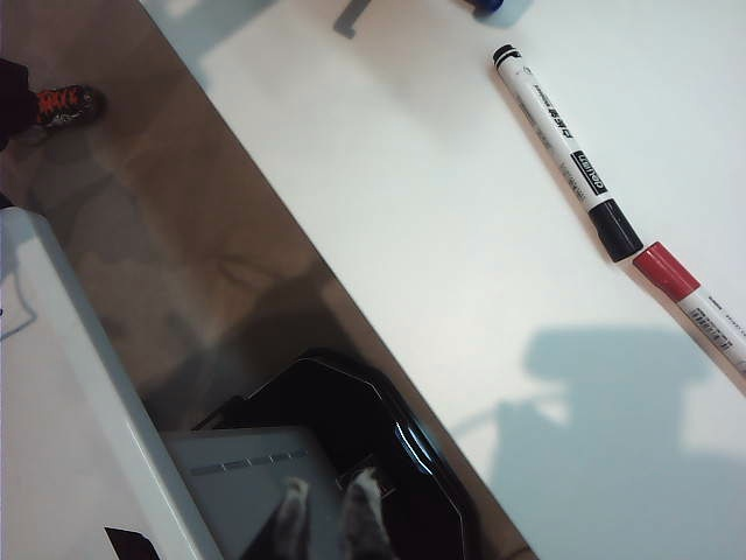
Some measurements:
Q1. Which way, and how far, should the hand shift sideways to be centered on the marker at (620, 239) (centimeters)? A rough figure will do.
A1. Right: 13 centimeters

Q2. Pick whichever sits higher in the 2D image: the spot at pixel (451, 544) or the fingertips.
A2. The fingertips

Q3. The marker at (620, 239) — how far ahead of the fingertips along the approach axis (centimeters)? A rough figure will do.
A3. 19 centimeters

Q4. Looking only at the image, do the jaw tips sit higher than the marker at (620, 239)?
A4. No

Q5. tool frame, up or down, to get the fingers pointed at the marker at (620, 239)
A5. Down

